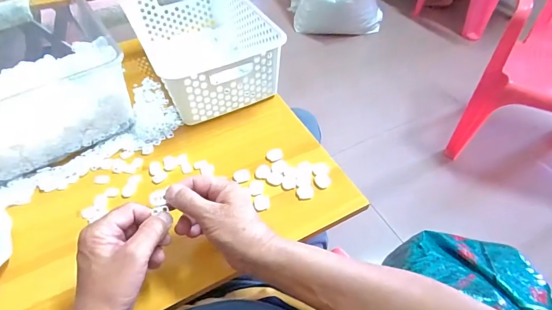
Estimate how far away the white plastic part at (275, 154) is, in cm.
52.7
